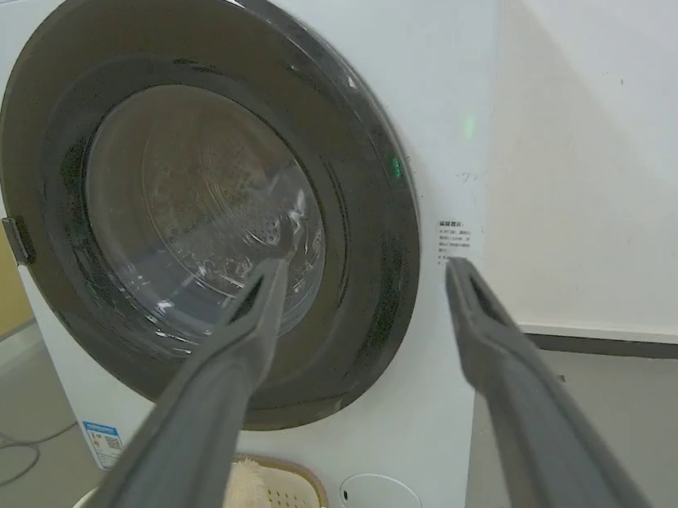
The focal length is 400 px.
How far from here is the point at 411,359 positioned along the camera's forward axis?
0.44 meters

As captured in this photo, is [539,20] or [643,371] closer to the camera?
[539,20]

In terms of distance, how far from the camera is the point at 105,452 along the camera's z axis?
0.67m

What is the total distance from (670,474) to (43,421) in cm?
120.2

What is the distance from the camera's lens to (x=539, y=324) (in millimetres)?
910

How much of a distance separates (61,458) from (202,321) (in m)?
0.52

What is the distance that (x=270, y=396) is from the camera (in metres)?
0.47

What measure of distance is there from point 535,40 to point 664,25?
211 mm

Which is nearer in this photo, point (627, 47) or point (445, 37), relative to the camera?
point (445, 37)

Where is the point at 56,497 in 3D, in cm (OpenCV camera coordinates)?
(-48.2, 41.7, 69.0)

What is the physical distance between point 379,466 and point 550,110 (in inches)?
26.89

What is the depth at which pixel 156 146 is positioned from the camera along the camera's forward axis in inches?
18.08

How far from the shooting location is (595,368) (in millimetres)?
869

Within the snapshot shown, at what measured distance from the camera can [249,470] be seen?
1.602 feet

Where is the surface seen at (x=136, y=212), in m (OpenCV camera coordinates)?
(-0.254, -0.052, 0.514)

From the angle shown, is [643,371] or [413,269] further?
[643,371]

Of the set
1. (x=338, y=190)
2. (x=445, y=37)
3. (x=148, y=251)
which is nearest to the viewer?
(x=445, y=37)

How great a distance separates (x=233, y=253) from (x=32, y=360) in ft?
3.08

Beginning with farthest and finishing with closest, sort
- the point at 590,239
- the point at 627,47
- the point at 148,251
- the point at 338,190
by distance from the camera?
the point at 590,239 > the point at 627,47 > the point at 148,251 > the point at 338,190

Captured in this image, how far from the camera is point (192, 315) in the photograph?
0.54 meters

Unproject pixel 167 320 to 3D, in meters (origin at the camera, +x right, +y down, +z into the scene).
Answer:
(-0.221, 0.087, 0.531)

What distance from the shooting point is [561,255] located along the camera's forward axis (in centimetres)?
83.6

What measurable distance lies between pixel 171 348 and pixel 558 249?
0.76m
